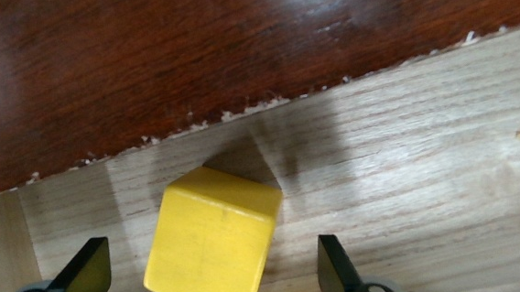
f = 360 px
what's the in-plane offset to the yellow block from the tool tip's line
Approximately 0.1 centimeters to the right and 1.4 centimeters up.

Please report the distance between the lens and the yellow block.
That's 14.9 centimeters.

